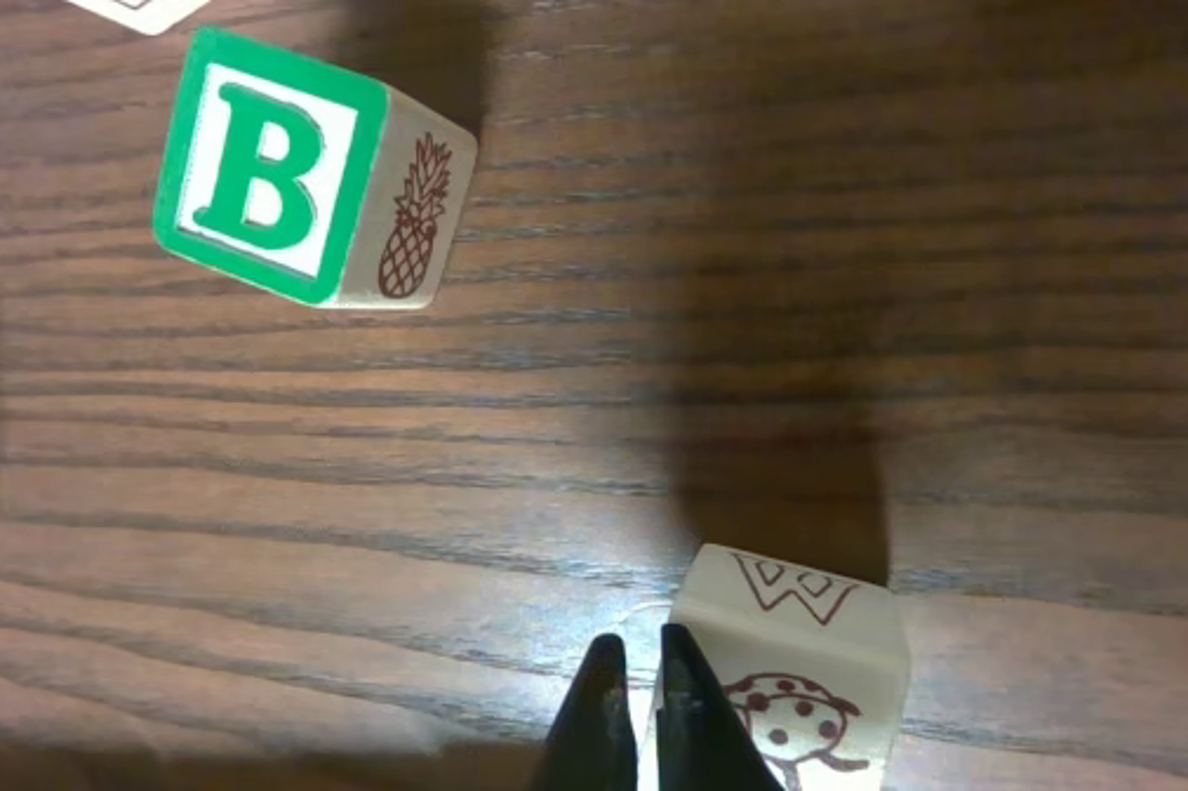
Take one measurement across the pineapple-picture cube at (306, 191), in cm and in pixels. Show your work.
Actual span ≈ 3.0 cm
Edges: (275, 292), (344, 72)
Apparent span = sqrt((344 - 275)^2 + (292 - 72)^2) = 231 px
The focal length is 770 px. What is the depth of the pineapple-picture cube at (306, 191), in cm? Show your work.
Distance = focal length * actual span / apparent span = 770 * 3.0 / 231 = 10.0 cm
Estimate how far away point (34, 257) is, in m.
0.146
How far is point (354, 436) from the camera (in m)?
0.137
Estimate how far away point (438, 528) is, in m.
0.136
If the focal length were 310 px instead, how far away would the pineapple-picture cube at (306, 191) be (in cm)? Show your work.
Distance = focal length * actual span / apparent span = 310 * 3.0 / 231 = 4.0 cm
